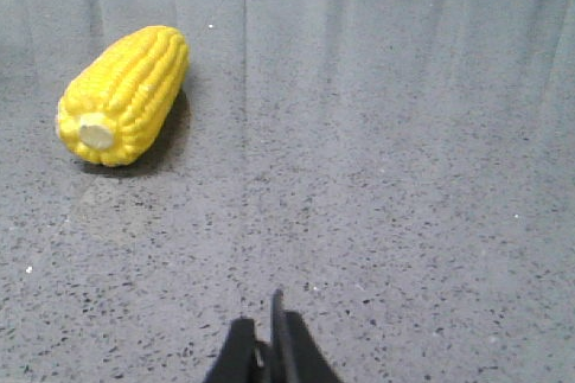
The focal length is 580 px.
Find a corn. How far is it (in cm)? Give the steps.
Location: (114, 107)
Opposite edges: (84, 71), (166, 112)
Size in the image = √((166 - 84)² + (112 - 71)²) = 92 px
Physical size ≈ 4.7 cm
Depth = focal length × physical size / size in the image = 580 × 4.7 / 92 = 29.6 cm
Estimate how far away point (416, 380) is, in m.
0.195
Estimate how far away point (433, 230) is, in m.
0.270
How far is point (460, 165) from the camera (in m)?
0.325
